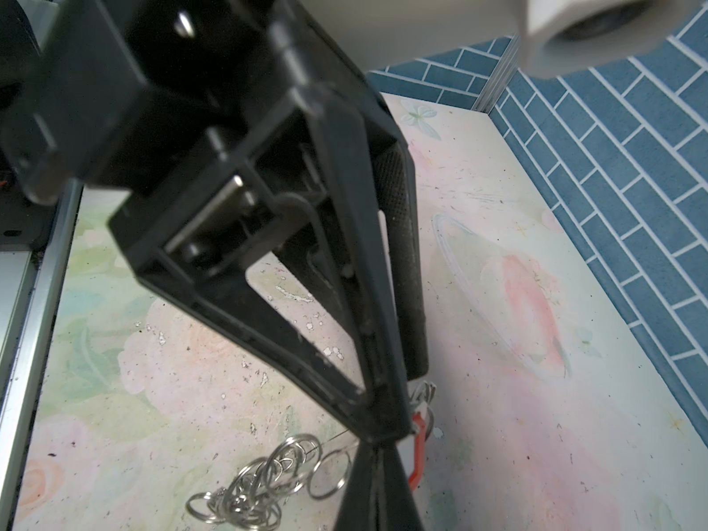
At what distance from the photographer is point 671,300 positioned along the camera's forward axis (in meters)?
0.43

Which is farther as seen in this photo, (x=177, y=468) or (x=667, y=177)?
(x=667, y=177)

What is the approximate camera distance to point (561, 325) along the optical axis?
0.41m

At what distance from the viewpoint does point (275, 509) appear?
0.22m

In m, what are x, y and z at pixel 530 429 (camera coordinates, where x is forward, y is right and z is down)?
(0.311, 0.194, 0.169)

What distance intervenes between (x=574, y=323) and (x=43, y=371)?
588 mm

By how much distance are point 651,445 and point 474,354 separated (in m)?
0.26

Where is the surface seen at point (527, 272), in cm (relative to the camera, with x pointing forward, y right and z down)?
(44.8, 27.0, 1.1)

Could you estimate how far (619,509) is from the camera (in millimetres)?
290

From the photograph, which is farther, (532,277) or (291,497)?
(532,277)

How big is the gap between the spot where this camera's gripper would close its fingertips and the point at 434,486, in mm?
222

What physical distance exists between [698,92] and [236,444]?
2.297ft

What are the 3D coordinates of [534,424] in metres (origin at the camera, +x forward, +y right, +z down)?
(0.316, 0.202, 0.166)

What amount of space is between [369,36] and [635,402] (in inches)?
20.81

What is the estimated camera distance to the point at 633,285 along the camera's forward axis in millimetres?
473

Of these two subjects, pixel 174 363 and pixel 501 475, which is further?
pixel 501 475

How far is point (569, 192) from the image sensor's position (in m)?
0.57

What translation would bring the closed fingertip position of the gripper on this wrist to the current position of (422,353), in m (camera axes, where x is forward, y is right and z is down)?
(0.004, 0.017, -0.027)

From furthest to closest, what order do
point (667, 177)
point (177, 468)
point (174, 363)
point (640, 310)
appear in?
point (640, 310)
point (667, 177)
point (174, 363)
point (177, 468)

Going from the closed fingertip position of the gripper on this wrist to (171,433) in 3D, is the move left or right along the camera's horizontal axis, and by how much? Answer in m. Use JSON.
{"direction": "left", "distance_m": 0.142}

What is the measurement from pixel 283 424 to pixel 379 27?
261mm

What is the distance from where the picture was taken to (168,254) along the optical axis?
7.2 centimetres

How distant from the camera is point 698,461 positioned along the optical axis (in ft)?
1.15

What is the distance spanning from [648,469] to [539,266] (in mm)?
272

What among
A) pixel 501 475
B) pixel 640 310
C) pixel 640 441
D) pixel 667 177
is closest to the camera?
pixel 501 475

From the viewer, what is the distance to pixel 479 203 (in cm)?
50.7

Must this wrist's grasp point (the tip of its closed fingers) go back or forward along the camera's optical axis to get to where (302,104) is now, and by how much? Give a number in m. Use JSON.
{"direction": "back", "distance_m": 0.038}
